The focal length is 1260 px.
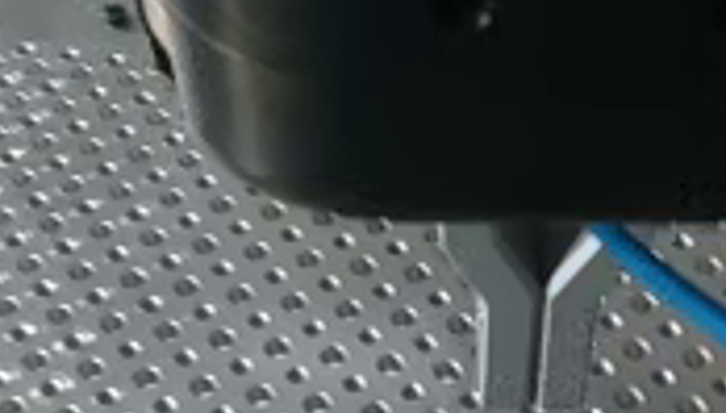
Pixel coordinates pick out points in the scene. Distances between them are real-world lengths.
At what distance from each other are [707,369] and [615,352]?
3.0 cm

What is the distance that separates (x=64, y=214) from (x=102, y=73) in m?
0.08

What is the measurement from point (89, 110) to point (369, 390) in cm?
18.1

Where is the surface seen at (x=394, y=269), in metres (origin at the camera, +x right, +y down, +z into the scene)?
(0.011, 0.022, 0.450)

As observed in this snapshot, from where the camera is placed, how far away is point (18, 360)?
17.28 inches

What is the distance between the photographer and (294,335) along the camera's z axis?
1.424ft

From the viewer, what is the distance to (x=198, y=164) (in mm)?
495

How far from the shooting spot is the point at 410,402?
41.1 centimetres

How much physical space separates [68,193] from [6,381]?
8.4cm

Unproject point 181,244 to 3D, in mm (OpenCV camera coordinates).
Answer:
(-66, 14, 468)

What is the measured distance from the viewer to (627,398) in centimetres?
40.7

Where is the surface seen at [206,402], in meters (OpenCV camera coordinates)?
(-0.052, 0.065, 0.419)

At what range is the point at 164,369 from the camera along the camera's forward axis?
16.95 inches

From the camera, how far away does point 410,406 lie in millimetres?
410

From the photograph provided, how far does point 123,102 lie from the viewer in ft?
1.71

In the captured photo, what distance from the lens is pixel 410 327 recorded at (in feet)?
1.42
